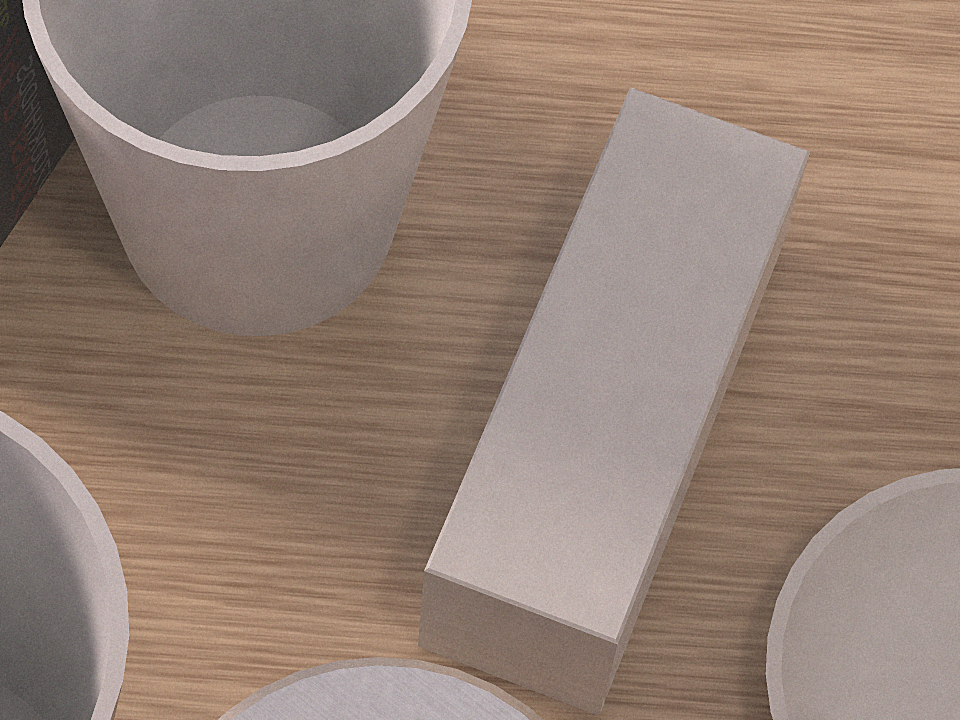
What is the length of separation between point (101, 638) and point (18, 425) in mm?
39

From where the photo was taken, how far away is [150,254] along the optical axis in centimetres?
60.7

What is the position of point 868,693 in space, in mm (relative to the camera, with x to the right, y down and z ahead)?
(77, 66, 604)

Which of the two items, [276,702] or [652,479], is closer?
[276,702]

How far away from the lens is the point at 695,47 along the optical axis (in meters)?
0.670

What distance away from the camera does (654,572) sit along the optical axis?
613mm

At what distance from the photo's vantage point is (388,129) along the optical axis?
551 mm

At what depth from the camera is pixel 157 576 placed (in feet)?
2.008

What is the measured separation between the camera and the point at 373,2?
614 millimetres

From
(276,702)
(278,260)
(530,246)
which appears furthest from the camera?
(530,246)

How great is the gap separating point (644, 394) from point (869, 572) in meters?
0.062

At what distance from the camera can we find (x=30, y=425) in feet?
2.049

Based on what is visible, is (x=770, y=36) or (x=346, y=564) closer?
(x=346, y=564)

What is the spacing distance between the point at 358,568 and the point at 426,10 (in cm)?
11.3

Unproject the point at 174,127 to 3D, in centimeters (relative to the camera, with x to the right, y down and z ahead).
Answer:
(-6.5, -4.9, 65.1)

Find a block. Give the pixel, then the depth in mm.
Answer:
[610, 402], 586 mm

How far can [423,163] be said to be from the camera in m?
0.655

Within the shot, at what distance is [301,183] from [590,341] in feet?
0.232
